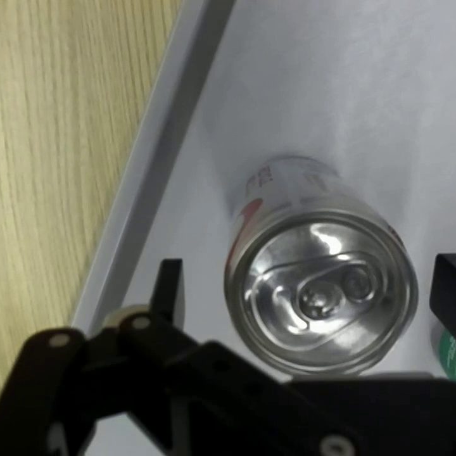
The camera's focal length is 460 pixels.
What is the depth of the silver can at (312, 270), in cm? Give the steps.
Real span ~ 5.7 cm
Endpoints: (244, 340), (373, 209)
Apparent span = sqrt((373 - 244)**2 + (340 - 209)**2) = 184 px
Depth = focal length * real span / apparent span = 460 * 5.7 / 184 = 14.2 cm
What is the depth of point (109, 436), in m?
0.275
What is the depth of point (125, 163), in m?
0.235
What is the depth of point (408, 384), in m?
0.091
